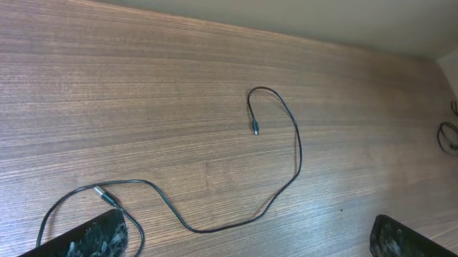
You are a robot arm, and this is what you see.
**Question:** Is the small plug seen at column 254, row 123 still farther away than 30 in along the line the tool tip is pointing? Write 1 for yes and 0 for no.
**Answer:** 0

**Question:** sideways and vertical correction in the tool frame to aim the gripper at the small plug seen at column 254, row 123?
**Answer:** right 0.2 in; down 4.6 in

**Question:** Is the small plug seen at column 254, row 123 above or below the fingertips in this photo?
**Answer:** above

